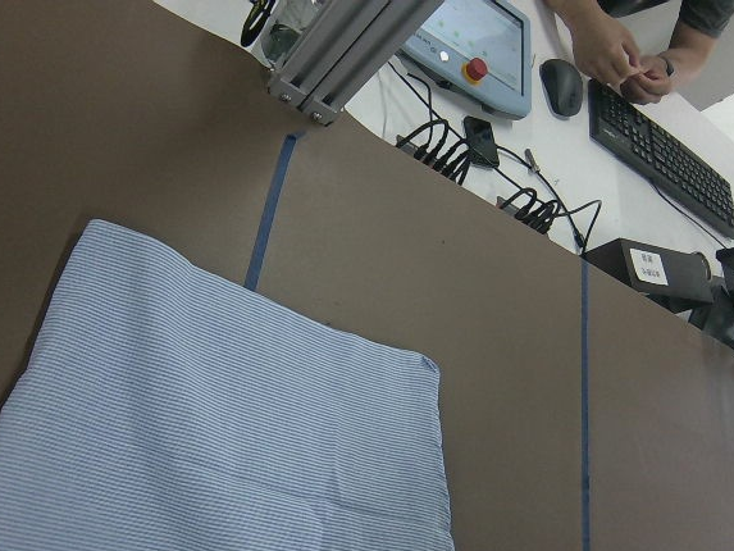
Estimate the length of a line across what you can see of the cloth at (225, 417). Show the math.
Physical span ≈ 33.6 cm
Opposite edges: (0, 417), (437, 417)
Apparent span = 437 − 0 = 437 px
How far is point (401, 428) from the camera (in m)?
0.50
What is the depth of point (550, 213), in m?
0.80
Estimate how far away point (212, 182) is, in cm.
47.7
